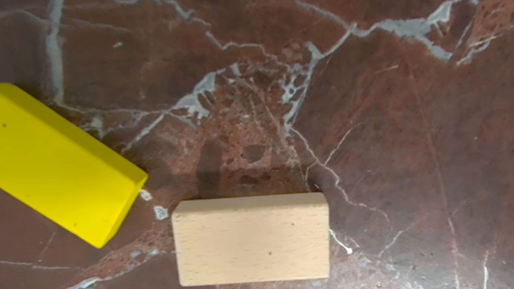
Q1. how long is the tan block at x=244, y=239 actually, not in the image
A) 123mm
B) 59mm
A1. B)

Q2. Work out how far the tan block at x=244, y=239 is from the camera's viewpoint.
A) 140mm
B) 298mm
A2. A)

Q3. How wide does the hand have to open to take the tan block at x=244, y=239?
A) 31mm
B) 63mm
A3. A)

